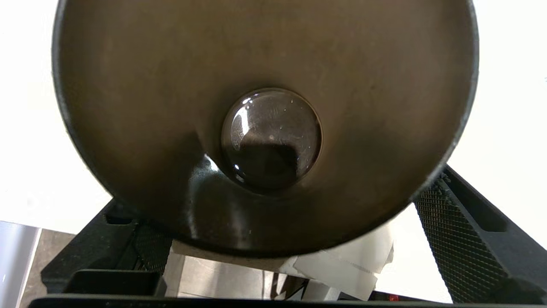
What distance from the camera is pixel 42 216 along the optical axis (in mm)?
156

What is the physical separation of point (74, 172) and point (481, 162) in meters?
0.235

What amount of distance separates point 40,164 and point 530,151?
0.925 feet

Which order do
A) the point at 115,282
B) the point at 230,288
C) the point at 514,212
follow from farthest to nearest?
the point at 230,288
the point at 514,212
the point at 115,282

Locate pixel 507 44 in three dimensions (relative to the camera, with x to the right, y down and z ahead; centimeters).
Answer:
(13.8, -6.7, 16.2)

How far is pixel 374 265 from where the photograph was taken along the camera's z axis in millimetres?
147

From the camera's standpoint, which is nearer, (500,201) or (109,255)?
(109,255)

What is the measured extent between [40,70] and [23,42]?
2.2cm

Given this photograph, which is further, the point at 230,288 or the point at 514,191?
the point at 230,288

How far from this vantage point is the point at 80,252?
0.234ft

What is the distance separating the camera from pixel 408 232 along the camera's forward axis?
15.5 cm

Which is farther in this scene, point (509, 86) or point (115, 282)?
point (509, 86)

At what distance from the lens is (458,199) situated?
0.285 ft

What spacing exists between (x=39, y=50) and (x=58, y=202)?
0.094 meters

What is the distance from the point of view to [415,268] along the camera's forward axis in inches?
6.02

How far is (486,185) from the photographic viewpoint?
0.156 meters

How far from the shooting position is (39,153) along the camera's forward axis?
0.527 feet

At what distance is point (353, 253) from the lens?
0.146 m

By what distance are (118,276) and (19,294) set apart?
49.4 centimetres

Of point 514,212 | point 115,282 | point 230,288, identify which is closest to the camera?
point 115,282

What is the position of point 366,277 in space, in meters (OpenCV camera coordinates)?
(0.049, 0.062, 0.145)

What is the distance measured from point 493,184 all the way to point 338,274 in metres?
0.102

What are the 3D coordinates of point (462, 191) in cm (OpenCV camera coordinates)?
(6.1, 1.0, 8.9)
